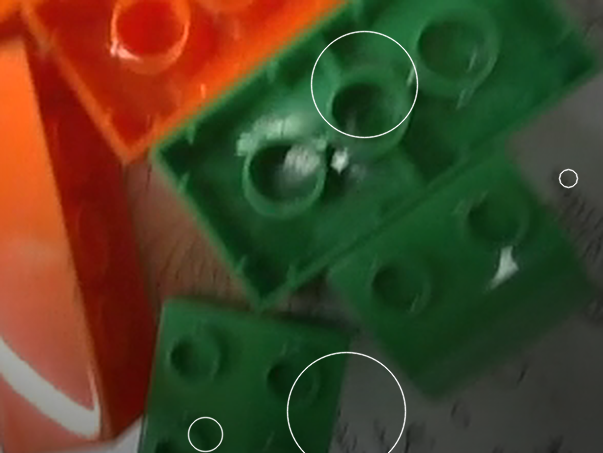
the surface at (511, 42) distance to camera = 0.12 meters
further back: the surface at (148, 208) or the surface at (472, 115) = the surface at (148, 208)
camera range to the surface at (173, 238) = 0.15 meters
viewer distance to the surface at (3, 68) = 0.12 meters
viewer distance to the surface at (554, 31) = 0.12 meters
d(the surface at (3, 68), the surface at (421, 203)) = 0.07 meters
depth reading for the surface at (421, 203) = 0.12 meters
